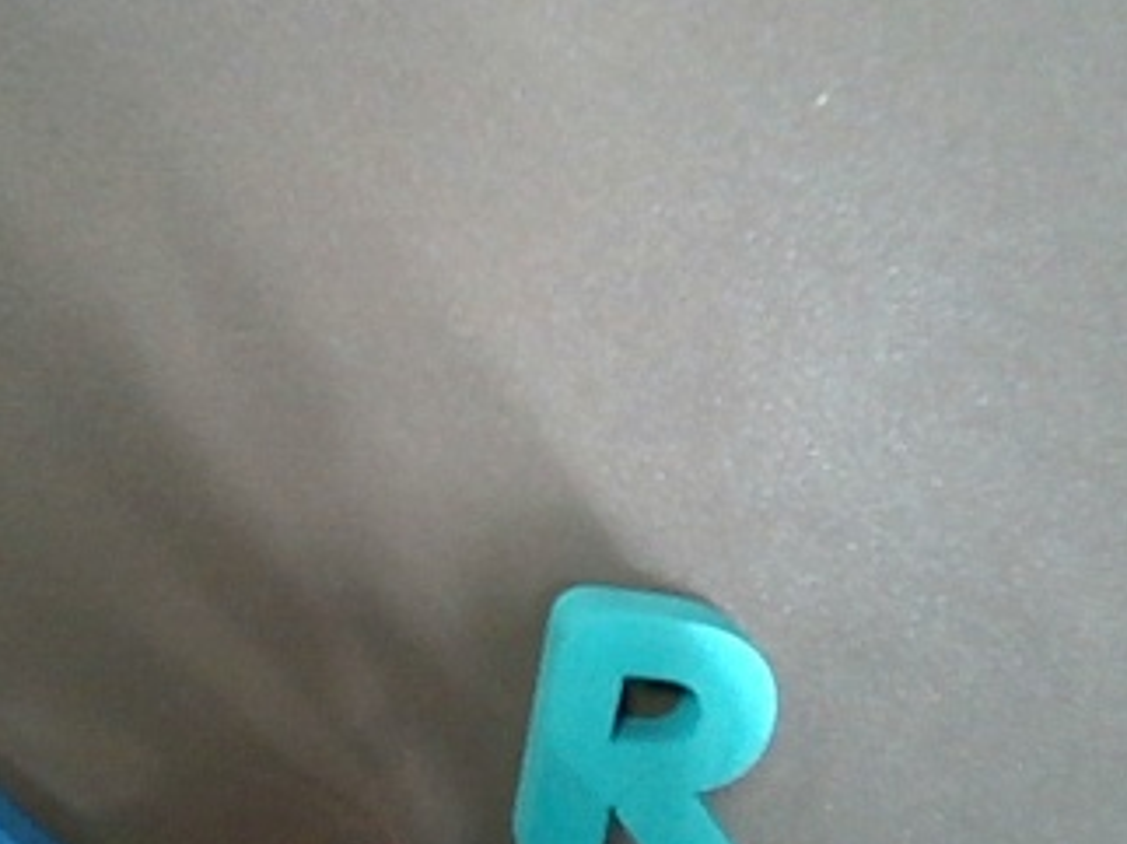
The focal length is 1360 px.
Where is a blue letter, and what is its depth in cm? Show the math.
Position in the image: (600, 765)
Edges: (633, 836), (673, 598)
Size in pixels = √((673 - 633)² + (836 - 598)²) = 241 px
Real size ≈ 2.8 cm
Distance from the camera = focal length × real size / size in pixels = 1360 × 2.8 / 241 = 15.8 cm
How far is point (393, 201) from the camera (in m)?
0.138
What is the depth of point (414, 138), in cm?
13.6
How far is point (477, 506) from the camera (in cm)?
14.7
